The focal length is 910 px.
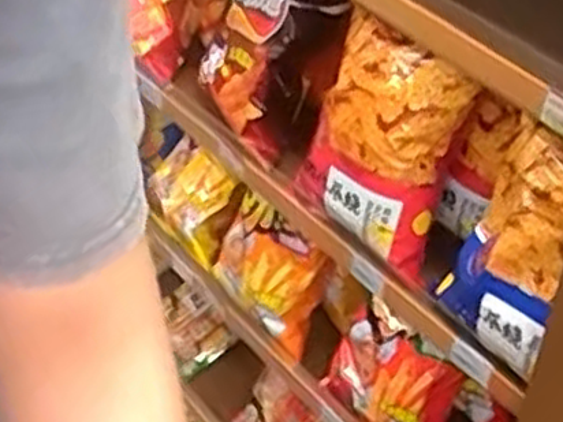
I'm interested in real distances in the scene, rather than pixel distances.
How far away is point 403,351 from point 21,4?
2.055ft

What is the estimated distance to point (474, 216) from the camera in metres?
0.79

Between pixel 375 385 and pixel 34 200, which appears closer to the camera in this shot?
pixel 34 200

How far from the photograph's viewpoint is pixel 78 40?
32.9 cm

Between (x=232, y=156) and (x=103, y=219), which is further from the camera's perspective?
(x=232, y=156)

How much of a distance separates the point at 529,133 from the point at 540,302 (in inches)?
4.90

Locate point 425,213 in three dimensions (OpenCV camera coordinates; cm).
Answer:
(12.2, 0.2, 76.6)

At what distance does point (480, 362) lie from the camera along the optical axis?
0.72 m

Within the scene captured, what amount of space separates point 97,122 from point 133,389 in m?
0.13

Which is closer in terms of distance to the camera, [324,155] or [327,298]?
[324,155]

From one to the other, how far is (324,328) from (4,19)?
819 mm

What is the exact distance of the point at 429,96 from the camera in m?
0.72

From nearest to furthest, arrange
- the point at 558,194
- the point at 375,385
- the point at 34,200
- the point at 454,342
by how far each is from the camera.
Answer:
the point at 34,200
the point at 558,194
the point at 454,342
the point at 375,385

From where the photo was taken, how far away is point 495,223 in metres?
0.70

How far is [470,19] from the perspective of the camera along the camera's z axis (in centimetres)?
64.0

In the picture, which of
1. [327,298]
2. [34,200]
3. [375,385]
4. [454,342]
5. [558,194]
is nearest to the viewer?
[34,200]

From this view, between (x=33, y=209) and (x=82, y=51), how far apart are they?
6.3 cm

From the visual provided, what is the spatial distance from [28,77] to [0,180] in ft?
0.14

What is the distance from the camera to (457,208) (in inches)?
31.88

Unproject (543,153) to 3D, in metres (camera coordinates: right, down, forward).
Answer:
(0.187, -0.041, 0.642)

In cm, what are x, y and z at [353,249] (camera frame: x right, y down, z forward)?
(6.4, 3.4, 81.6)

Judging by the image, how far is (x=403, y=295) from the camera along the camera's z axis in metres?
0.78

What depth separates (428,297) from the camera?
762 mm
